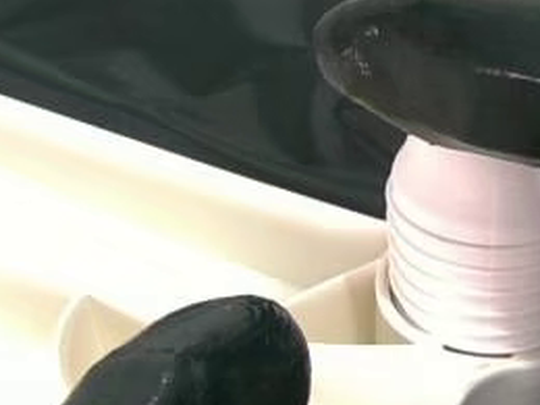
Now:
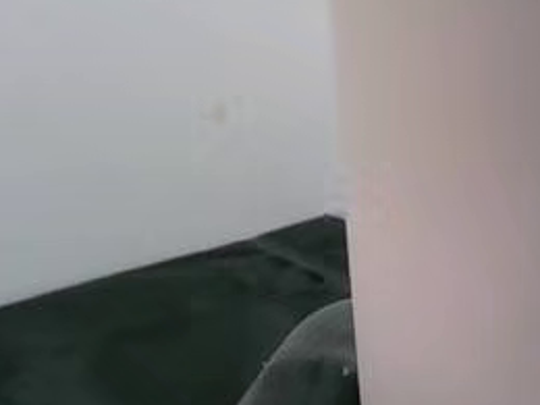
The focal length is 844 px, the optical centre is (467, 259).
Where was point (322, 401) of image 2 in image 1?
on the gripper
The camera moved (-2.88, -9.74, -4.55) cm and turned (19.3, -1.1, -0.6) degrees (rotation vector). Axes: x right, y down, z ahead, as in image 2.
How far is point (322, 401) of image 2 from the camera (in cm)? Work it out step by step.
In image 1: it moves with the camera, so can't triangulate
Depth by eye ≈ 6.6 cm
